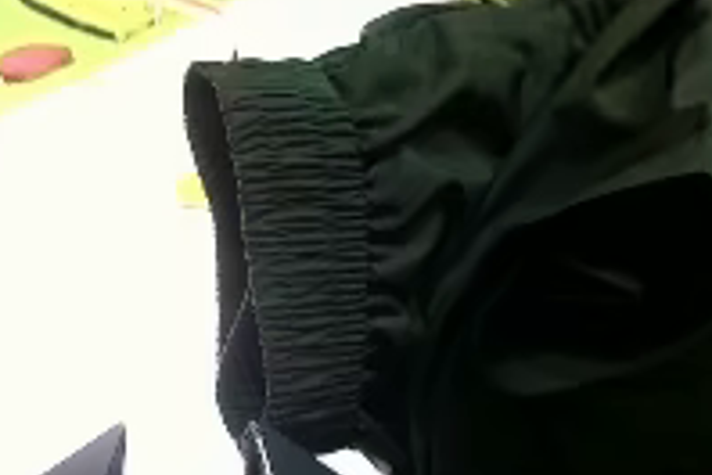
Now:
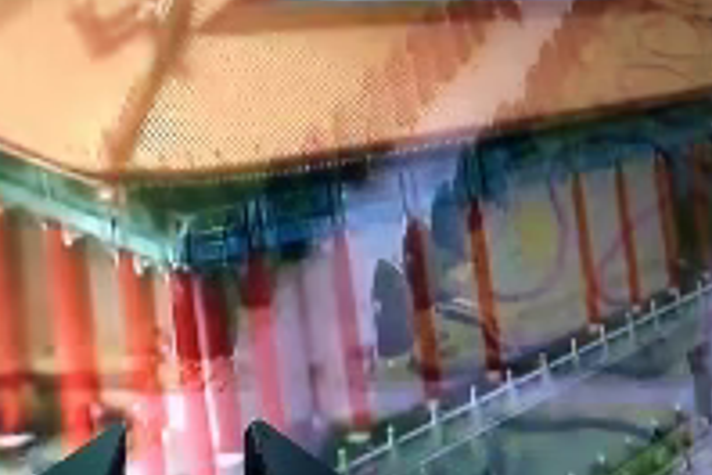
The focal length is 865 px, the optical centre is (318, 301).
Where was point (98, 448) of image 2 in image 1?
on the gripper
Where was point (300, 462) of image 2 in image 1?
on the gripper
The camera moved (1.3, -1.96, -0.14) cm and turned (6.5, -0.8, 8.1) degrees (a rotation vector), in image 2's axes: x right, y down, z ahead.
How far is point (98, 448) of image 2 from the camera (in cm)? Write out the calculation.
Match in image 1: it moves with the camera, so can't triangulate
Depth by eye: about 14.5 cm
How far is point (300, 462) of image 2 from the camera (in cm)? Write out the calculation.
Match in image 1: it moves with the camera, so can't triangulate
Depth by eye: about 14.0 cm
